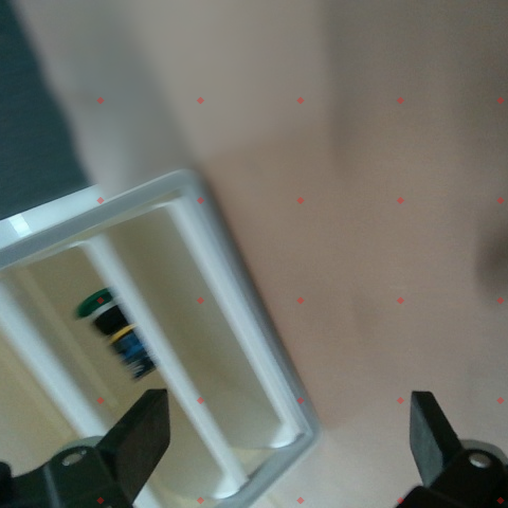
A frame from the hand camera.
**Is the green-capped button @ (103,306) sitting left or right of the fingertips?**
left

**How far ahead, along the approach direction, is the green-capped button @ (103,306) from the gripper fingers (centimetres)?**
around 17.2cm

